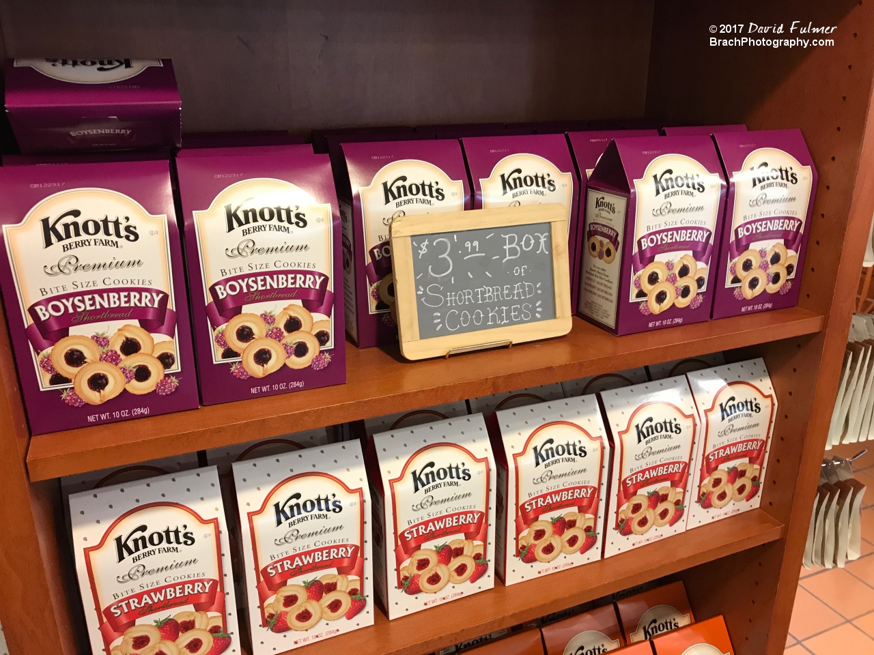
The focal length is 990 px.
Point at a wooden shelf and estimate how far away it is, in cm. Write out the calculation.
Position in the image: (400, 387)
Opposite edges: (27, 460), (816, 314)
Span in pixels = √((816 − 27)² + (460 − 314)²) = 802 px
True span ≈ 78.7 cm
Depth = focal length × true span / span in pixels = 990 × 78.7 / 802 = 97.1 cm
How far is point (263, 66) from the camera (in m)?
1.14
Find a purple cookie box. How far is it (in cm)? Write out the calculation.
Position in the image: (199, 199)
Opposite edges: (245, 149), (264, 395)
Span in pixels = √((264 − 245)² + (395 − 149)²) = 247 px
True span ≈ 22.7 cm
Depth = focal length × true span / span in pixels = 990 × 22.7 / 247 = 91.0 cm
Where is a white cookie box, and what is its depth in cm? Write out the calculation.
Position in the image: (431, 514)
Opposite edges: (425, 608), (440, 421)
Span in pixels = √((440 − 425)² + (608 − 421)²) = 188 px
True span ≈ 20.0 cm
Depth = focal length × true span / span in pixels = 990 × 20.0 / 188 = 105.3 cm
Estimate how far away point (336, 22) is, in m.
1.15
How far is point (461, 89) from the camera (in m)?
1.25
